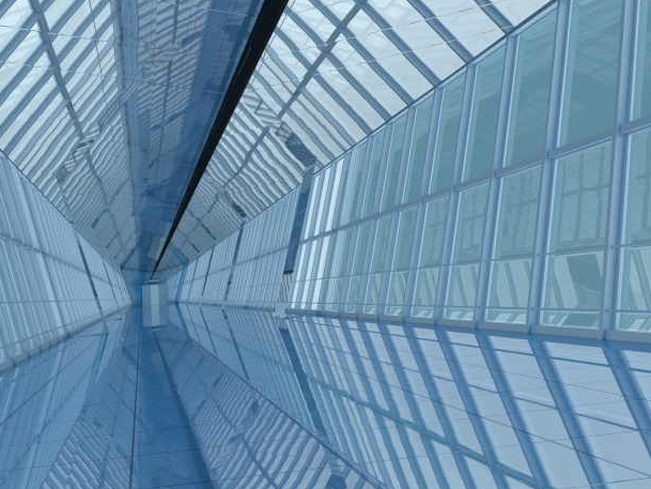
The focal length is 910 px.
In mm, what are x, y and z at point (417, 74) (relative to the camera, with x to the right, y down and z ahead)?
(1687, -3007, 16391)

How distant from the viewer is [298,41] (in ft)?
35.9

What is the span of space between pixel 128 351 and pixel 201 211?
747 inches

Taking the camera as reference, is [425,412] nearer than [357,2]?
Yes

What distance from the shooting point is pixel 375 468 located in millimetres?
4614

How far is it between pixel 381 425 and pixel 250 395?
2354 millimetres

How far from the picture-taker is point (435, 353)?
34.7ft

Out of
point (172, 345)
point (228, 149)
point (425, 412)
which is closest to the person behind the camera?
point (425, 412)

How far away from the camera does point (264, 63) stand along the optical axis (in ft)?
38.4

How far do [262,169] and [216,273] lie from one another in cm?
3935

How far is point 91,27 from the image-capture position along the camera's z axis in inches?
411

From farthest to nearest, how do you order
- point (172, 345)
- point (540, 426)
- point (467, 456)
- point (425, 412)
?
point (172, 345) > point (425, 412) > point (540, 426) > point (467, 456)

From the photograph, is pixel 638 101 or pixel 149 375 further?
pixel 638 101

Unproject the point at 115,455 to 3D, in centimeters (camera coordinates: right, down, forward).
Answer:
(-118, 112, 557)

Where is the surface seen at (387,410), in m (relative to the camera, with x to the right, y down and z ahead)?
(0.39, 1.02, 6.48)

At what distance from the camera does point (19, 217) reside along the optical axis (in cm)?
2291

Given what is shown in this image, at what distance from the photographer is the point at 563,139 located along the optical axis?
35744 mm

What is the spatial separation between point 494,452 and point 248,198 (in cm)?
3075

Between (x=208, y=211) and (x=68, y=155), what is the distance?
573 inches

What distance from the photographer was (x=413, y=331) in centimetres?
1511

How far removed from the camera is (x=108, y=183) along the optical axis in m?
26.2

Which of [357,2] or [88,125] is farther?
[88,125]

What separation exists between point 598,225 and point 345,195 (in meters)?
12.8
